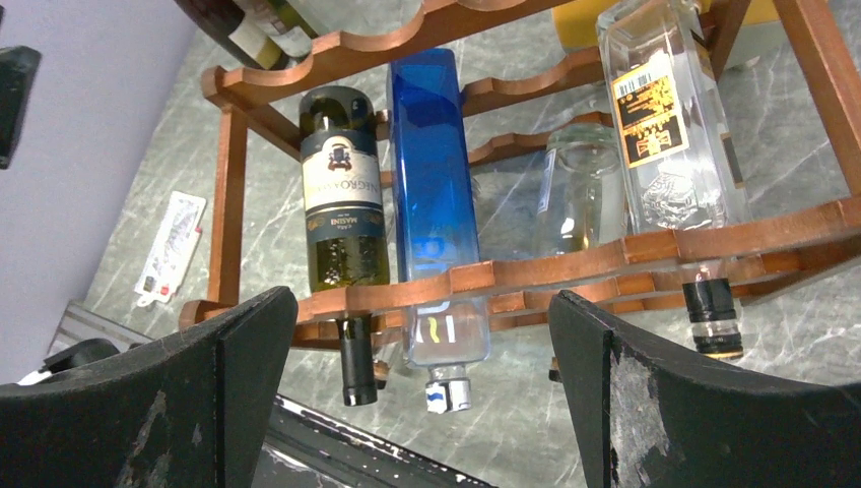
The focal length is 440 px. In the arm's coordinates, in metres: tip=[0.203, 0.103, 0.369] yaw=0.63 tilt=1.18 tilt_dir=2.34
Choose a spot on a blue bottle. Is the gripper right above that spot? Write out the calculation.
Blue bottle: pixel (432, 173)
Going straight down, the gripper lands at: (546, 348)
Error right in the picture ~ -0.060 m
Error up in the picture ~ 0.130 m
Picture right, in the arm's axes = (cos(yaw), sin(yaw)) = (cos(0.63), sin(0.63)) = (0.808, 0.589)
Picture up, in the arm's axes = (-sin(yaw), cos(yaw)) = (-0.589, 0.808)
Move = error right * picture right + error up * picture up = -0.060 * (0.808, 0.589) + 0.130 * (-0.589, 0.808) = (-0.125, 0.070) m
Target = tip + move = (0.203, 0.103) + (-0.125, 0.070) = (0.078, 0.173) m
Distance to move = sqrt((-0.125)**2 + 0.070**2) = 0.143 m
Lined up (within 0.02 m)? 0.143 >= 0.02, so no
